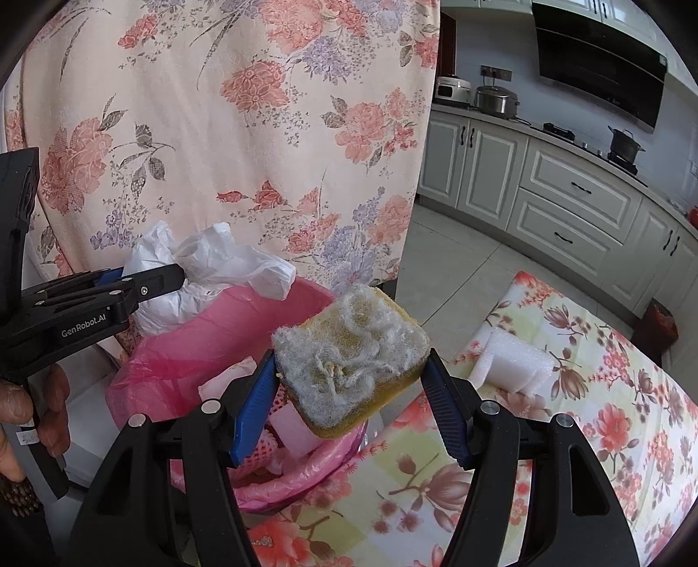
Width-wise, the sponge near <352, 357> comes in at 60 mm.
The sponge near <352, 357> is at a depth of 103 mm.
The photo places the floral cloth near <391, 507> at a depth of 176 mm.
